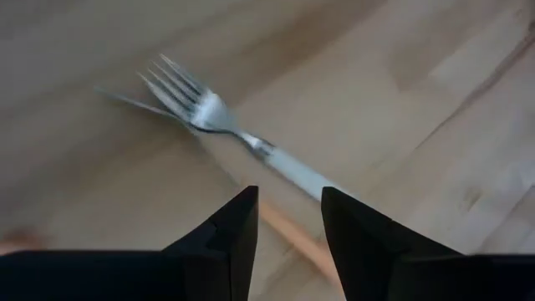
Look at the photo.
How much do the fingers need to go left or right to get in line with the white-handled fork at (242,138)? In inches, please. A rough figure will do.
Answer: left: 1in
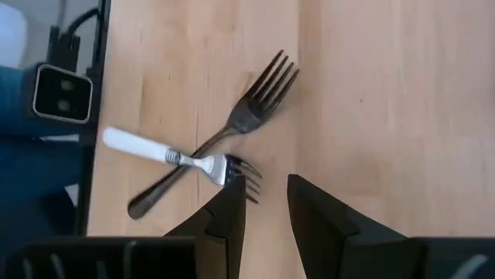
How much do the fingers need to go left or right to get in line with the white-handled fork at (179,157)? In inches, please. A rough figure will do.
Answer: left: 2in
